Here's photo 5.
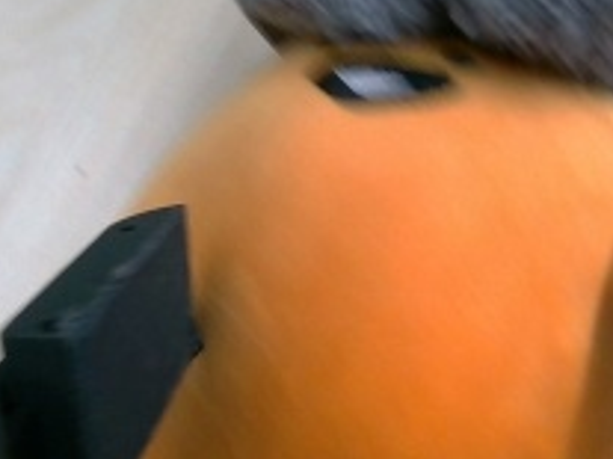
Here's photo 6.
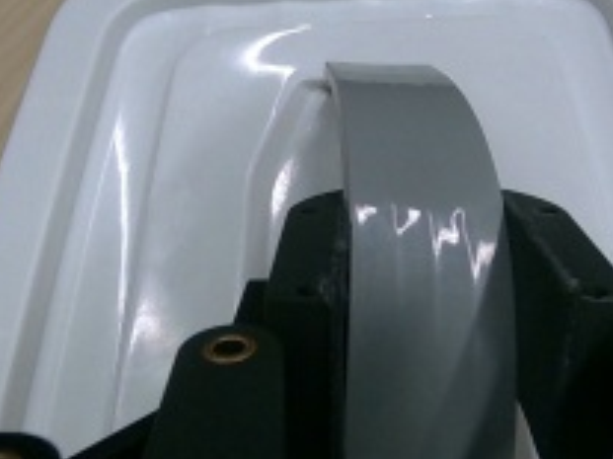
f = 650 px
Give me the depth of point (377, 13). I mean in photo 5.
122 mm
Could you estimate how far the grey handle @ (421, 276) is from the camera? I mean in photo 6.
86 mm
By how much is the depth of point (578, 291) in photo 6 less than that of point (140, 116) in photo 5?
158 mm
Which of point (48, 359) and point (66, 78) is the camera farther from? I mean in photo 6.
point (66, 78)
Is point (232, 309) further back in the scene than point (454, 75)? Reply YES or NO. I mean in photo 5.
NO
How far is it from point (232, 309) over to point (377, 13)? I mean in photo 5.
65 mm
